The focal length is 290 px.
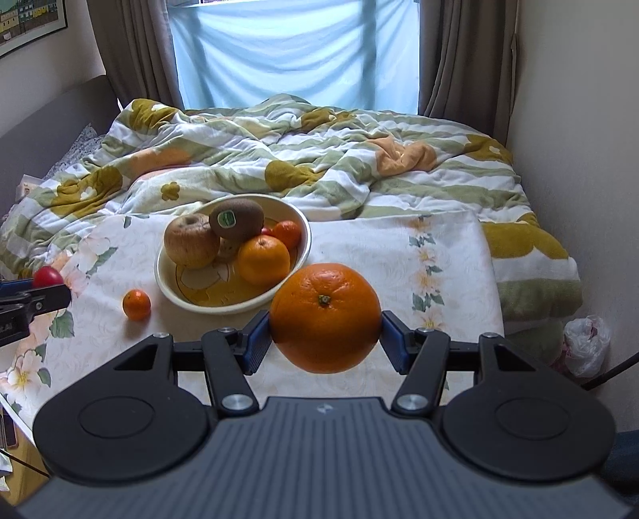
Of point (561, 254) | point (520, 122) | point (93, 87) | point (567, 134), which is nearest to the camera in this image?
point (561, 254)

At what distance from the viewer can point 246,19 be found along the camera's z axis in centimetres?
113.2

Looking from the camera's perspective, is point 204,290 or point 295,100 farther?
point 295,100

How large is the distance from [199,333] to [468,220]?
36.6 centimetres

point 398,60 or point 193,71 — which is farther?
point 193,71

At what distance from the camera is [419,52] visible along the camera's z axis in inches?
42.59

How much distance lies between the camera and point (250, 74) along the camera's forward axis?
134.3 centimetres

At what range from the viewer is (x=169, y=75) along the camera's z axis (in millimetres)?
1210

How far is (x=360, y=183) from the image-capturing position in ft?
2.488

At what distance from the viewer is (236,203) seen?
0.311 m

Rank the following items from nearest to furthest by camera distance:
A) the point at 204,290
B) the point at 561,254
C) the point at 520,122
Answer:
the point at 204,290, the point at 561,254, the point at 520,122

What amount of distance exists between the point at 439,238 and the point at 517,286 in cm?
21.3

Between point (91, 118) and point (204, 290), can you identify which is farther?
point (91, 118)

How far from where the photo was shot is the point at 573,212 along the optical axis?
63.7 cm

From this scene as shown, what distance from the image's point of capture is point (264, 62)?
129.3cm

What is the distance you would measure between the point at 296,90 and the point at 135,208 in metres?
1.018

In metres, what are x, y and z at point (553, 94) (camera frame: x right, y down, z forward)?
(0.763, -0.501, 0.664)

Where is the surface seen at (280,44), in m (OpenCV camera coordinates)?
(-0.208, -0.993, 1.220)

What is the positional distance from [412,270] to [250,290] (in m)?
0.188

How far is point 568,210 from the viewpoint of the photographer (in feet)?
2.175

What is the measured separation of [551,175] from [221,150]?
3.642ft

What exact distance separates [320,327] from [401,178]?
77.0 centimetres

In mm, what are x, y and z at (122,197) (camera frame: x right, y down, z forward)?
(-697, -169, 856)
